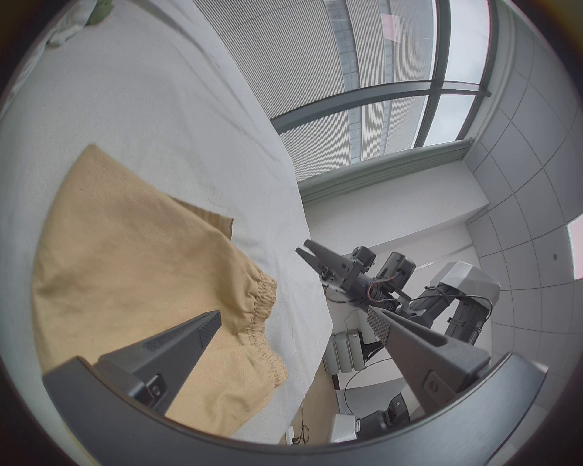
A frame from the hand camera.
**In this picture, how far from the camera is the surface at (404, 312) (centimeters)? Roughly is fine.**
21

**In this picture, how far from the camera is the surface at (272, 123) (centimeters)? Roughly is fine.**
111

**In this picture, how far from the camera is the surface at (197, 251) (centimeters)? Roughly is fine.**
15

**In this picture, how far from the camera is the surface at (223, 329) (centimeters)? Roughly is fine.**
16

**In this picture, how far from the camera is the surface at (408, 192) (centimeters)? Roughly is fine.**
170

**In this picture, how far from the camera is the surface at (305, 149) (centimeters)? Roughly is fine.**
137

